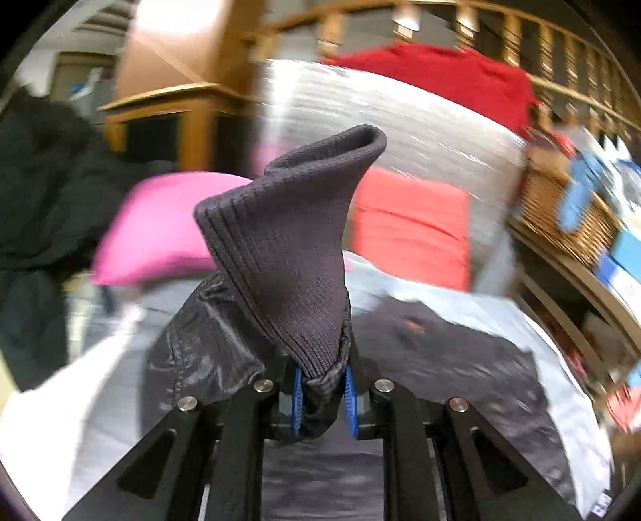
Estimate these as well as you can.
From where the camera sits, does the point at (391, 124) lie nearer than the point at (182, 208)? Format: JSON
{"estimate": false}

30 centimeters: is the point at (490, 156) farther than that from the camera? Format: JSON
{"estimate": true}

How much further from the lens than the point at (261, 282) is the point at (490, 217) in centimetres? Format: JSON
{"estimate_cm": 70.8}

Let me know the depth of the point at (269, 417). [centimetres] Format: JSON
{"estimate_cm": 6.8}

